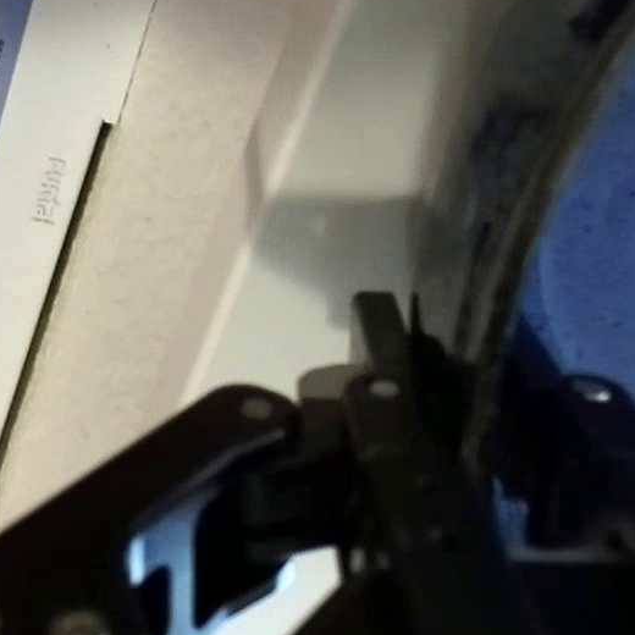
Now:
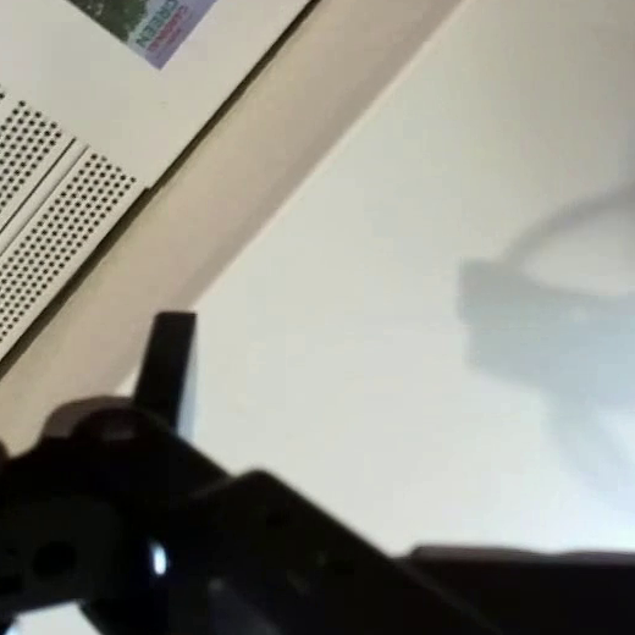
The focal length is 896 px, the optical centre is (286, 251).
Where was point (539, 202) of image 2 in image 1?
hidden
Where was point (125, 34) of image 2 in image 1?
out of view
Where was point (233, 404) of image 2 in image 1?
out of view
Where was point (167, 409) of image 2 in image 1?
on the gripper
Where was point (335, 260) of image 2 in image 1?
out of view
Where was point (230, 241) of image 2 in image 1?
out of view
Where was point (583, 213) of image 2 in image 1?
hidden
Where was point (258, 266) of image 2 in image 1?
out of view
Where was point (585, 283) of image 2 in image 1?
hidden
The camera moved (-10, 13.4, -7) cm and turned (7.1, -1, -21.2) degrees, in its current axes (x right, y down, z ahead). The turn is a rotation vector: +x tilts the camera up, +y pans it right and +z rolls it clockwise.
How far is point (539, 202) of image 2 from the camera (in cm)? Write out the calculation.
In image 1: hidden, so can't triangulate
Depth by eye ~ 29.2 cm
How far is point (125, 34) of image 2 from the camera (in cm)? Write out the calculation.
In image 1: out of view, so can't triangulate
Depth by eye ~ 41.6 cm
